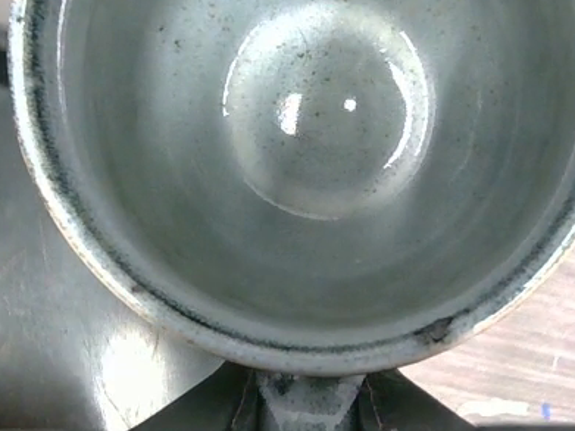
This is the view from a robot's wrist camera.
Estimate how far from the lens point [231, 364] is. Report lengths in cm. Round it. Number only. 11
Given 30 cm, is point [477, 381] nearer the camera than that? yes
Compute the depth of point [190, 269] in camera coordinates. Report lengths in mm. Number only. 90
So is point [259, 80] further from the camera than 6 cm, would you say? yes
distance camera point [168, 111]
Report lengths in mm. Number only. 105
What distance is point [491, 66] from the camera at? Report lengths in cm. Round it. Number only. 10
